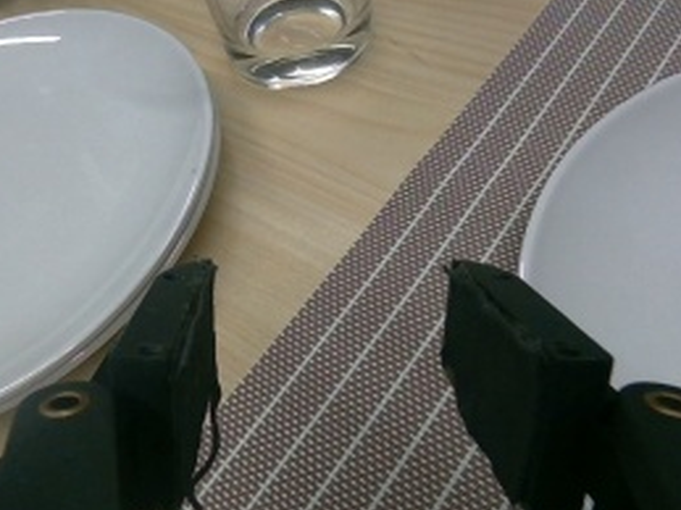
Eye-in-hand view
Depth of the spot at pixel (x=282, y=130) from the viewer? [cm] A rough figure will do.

~23 cm.

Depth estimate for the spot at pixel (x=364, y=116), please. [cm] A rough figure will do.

~22 cm.

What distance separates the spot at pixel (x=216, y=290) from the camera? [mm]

~187 mm.

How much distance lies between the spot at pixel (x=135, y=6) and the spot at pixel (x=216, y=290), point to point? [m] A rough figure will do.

~0.19 m.

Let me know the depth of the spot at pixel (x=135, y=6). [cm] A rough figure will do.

~29 cm.

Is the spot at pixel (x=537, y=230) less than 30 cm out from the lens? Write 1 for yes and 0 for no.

1

